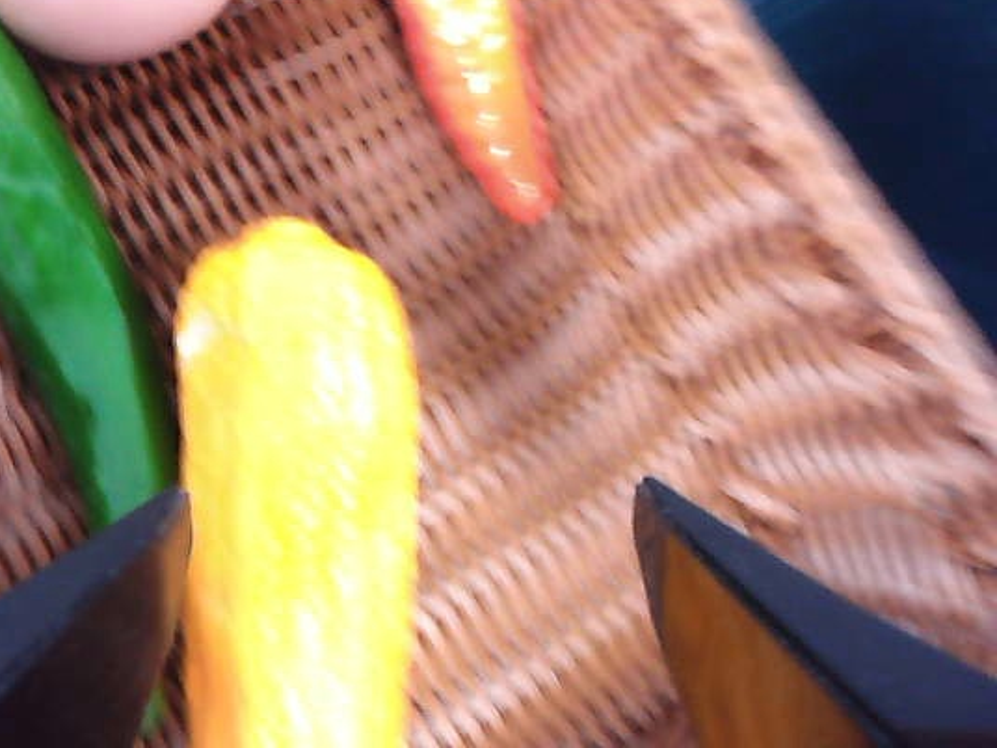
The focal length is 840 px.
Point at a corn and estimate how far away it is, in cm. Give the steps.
Pixel: (300, 467)
Endpoints: (183, 481), (417, 481)
Size in pixels = 417 − 183 = 234 px
True size ≈ 4.7 cm
Distance = focal length × true size / size in pixels = 840 × 4.7 / 234 = 16.9 cm
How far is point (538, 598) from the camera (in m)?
0.21
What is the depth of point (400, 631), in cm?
16.7
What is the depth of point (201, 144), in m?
0.22
